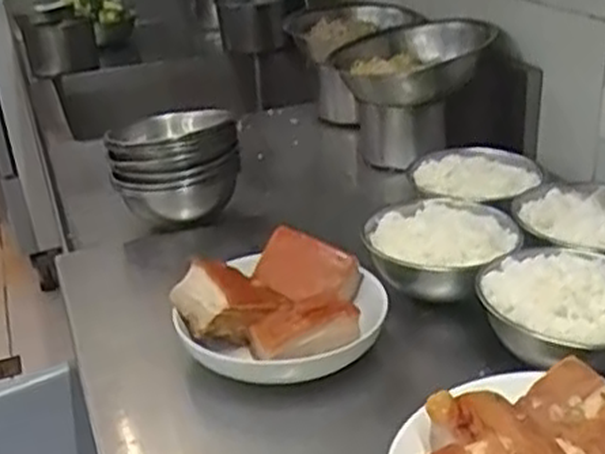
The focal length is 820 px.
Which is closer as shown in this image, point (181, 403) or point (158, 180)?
point (181, 403)

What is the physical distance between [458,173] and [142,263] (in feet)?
1.409

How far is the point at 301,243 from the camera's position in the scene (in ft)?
2.785

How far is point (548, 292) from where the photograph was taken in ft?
2.389

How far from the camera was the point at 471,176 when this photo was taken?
98.4cm

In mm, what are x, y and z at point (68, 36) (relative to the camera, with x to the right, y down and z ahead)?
(-524, -429, 1855)

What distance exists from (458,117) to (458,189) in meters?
0.295

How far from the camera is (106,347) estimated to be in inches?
33.76

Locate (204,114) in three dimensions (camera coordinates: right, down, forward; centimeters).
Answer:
(-13.3, -15.3, 111.7)

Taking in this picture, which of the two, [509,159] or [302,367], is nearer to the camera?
[302,367]

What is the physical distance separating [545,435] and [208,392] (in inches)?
12.12

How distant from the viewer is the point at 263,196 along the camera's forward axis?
1.175 meters

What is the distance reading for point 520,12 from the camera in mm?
1161

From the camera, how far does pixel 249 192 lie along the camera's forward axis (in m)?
1.127

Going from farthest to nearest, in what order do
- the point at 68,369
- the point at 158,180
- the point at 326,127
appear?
the point at 326,127 > the point at 158,180 > the point at 68,369

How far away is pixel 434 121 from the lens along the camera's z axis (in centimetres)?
121.7

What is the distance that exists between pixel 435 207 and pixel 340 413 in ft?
0.945

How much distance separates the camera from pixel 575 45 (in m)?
1.074

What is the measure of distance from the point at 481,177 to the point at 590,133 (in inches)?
8.89

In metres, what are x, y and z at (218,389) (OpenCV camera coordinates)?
(-0.077, 0.149, 0.750)

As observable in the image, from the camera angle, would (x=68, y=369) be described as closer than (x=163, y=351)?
No

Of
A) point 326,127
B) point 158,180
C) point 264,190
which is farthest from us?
point 326,127

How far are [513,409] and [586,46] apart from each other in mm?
625
